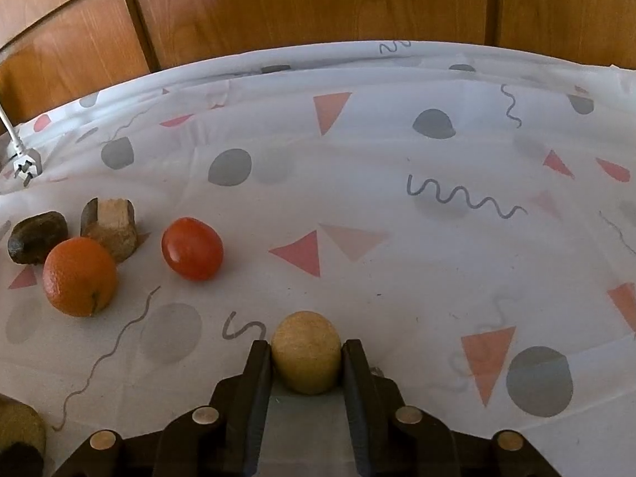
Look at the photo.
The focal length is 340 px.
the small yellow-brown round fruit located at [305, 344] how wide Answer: Approx. 23 mm
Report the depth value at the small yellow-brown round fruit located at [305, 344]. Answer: Approx. 109 mm
